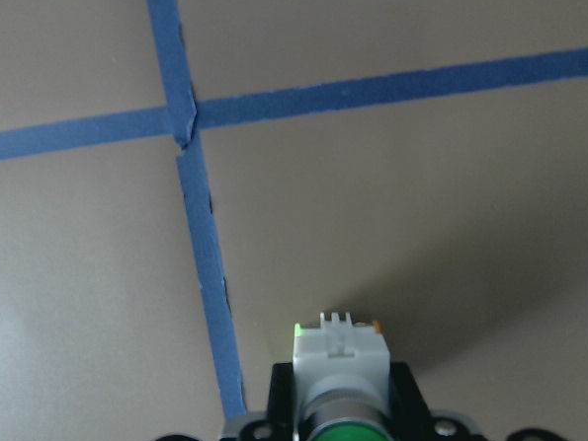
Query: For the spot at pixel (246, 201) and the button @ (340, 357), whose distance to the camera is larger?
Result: spot at pixel (246, 201)
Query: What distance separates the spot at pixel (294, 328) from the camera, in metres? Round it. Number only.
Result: 0.17
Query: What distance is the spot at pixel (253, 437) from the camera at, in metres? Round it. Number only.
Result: 0.11
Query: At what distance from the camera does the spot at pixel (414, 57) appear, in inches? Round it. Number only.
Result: 6
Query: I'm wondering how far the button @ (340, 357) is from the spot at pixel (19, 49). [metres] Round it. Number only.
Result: 0.15
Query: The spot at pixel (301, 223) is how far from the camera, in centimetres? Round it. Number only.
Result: 17
